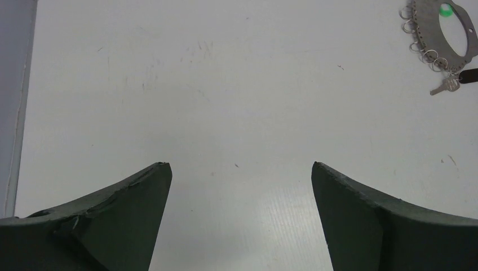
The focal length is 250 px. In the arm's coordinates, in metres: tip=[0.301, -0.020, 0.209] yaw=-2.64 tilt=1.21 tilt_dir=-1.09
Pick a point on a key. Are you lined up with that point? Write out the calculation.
Key: pixel (450, 84)
Where the gripper would land if lowered straight down: (233, 196)
Error right in the image ≈ 0.334 m
Error up in the image ≈ 0.169 m
Image right, in the arm's axes = (cos(yaw), sin(yaw)) = (cos(-2.64), sin(-2.64)) = (-0.877, -0.481)
Image up, in the arm's axes = (-sin(yaw), cos(yaw)) = (0.481, -0.877)
Move = error right * image right + error up * image up = 0.334 * (-0.877, -0.481) + 0.169 * (0.481, -0.877) = (-0.212, -0.309) m
Goal = tip + move = (0.301, -0.020) + (-0.212, -0.309) = (0.089, -0.329) m
Distance to move = sqrt((-0.212)^2 + (-0.309)^2) = 0.375 m
Lined up (within 0.02 m)? 0.375 >= 0.02, so no
